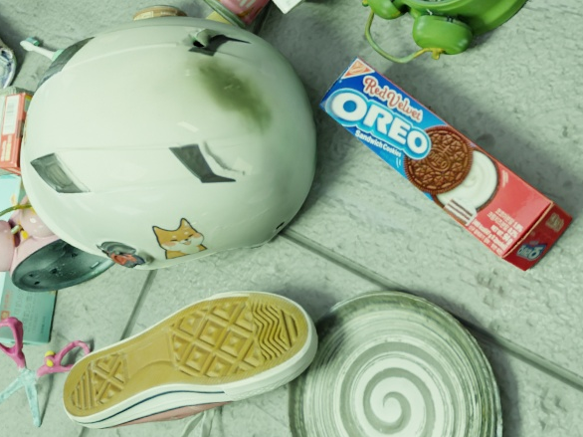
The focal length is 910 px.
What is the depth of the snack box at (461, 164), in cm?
71.5
